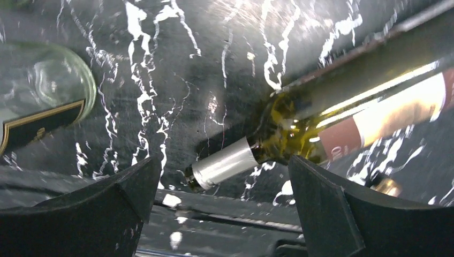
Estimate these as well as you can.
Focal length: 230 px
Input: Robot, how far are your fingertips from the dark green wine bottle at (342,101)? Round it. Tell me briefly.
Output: I estimate 10 cm.
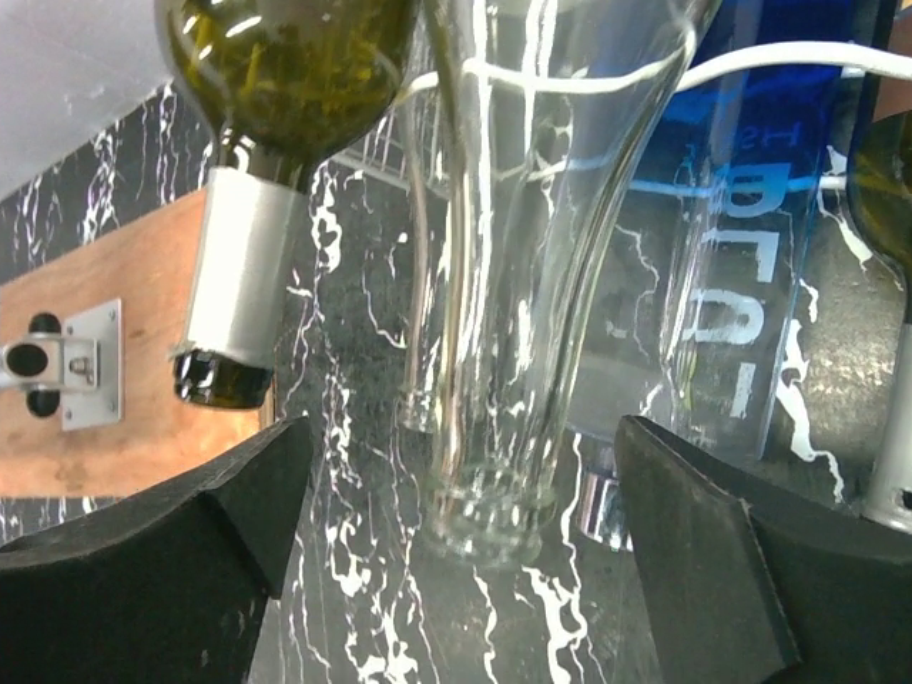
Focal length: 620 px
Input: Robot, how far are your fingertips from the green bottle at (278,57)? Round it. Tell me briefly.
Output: I estimate 11 cm.
